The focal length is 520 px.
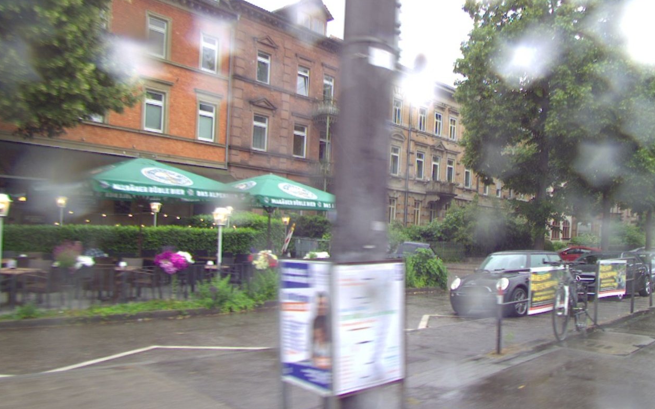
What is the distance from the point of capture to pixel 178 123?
2631 centimetres

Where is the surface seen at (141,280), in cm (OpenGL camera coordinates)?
(-408, -163, -1169)

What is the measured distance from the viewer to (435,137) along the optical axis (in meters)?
41.2

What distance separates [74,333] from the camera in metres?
8.56

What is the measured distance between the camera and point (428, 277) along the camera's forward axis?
17130mm

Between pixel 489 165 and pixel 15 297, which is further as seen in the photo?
pixel 489 165

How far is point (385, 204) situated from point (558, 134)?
14612 mm

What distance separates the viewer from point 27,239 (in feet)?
50.3

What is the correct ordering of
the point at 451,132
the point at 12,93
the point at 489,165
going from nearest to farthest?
the point at 12,93, the point at 489,165, the point at 451,132

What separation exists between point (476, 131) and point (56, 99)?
19.5m

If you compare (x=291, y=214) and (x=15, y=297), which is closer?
(x=15, y=297)

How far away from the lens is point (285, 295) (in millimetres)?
3893

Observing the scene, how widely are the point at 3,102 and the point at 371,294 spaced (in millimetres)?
9806

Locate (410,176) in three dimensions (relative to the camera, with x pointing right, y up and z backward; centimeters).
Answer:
(626, 198, -3896)

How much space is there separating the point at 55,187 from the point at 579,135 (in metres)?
19.6

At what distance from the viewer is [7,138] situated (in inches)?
831

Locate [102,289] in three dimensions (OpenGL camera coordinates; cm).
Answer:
(-486, -178, -1154)

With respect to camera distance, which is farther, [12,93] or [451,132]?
[451,132]

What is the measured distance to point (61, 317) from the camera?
31.9ft

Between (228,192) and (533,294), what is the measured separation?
29.1ft

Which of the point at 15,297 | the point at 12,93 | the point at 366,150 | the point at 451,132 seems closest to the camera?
the point at 15,297

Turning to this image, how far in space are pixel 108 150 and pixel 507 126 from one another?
709 inches

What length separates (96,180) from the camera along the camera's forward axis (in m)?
11.3
